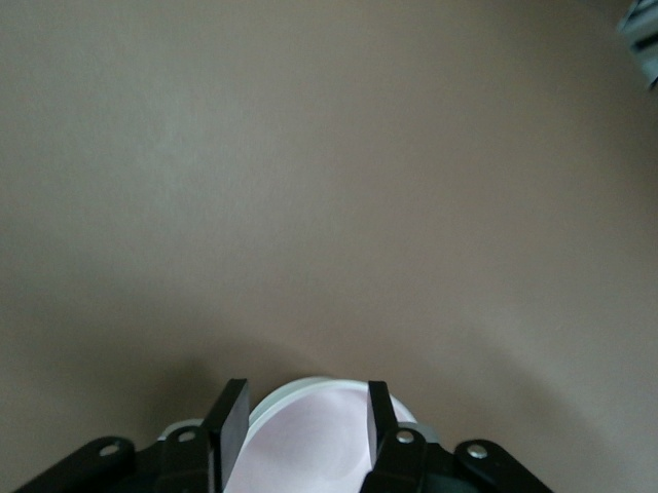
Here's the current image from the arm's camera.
Point to a pink bowl.
x=308, y=443
Does this frame include the white bowl?
yes
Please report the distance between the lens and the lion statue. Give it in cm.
not in frame
